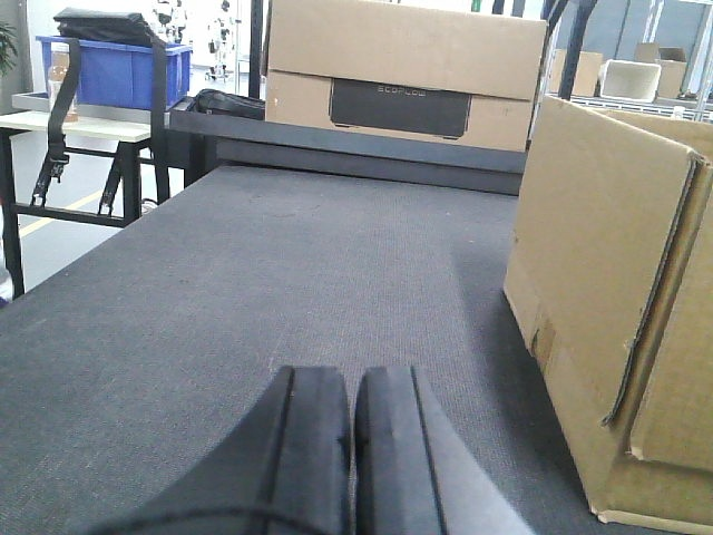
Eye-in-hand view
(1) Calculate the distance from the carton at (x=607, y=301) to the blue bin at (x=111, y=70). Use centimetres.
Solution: Looks like 129.2 cm.
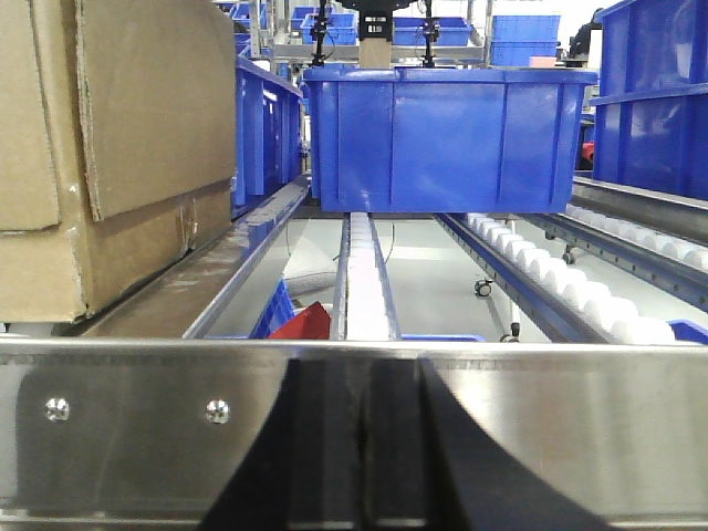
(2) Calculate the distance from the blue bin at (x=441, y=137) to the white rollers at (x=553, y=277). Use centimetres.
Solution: Looks like 29.3 cm.
